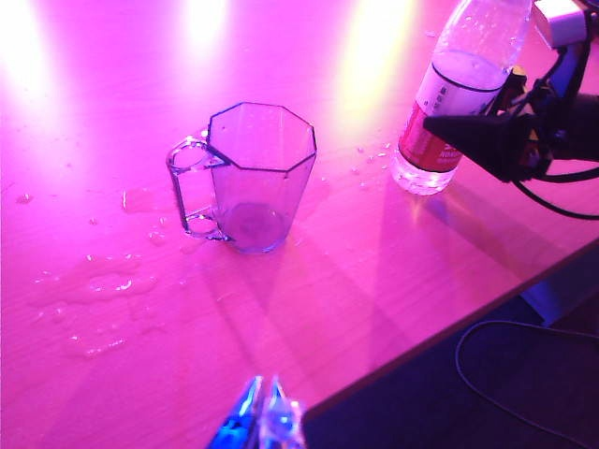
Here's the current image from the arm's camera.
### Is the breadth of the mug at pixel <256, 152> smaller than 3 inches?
No

